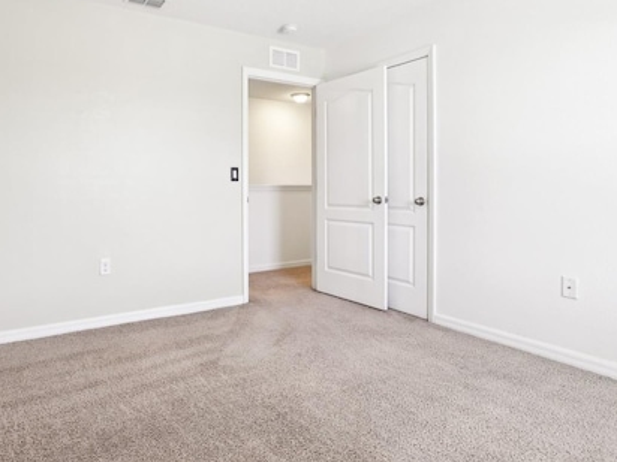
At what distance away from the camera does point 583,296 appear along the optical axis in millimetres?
2559

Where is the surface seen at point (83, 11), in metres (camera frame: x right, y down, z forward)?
(-1.59, -1.56, 2.62)

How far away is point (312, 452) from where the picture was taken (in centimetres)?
162

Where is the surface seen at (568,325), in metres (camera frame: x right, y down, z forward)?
(1.42, 0.51, 2.62)

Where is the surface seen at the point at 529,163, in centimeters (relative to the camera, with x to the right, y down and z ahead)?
(129, -42, 269)

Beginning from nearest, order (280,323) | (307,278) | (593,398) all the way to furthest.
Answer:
(593,398), (280,323), (307,278)

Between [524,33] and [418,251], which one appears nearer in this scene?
[524,33]

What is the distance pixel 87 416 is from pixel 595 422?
2150mm

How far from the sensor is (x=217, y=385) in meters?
2.11

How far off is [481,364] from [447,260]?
81cm

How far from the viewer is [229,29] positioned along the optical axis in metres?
3.31

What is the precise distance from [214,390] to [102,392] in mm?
546

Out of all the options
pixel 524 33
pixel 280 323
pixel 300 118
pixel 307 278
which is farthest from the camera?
pixel 300 118

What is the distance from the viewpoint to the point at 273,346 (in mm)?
2678

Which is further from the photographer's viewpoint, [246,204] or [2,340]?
[246,204]

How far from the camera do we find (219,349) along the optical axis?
2588mm

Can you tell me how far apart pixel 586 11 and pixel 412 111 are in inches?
45.1

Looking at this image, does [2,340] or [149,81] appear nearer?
[2,340]

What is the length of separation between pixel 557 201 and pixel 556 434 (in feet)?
4.21

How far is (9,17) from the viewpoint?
7.74 feet

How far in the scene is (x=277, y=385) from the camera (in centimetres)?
215

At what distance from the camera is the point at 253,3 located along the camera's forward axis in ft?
9.42

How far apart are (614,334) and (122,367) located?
2627 millimetres
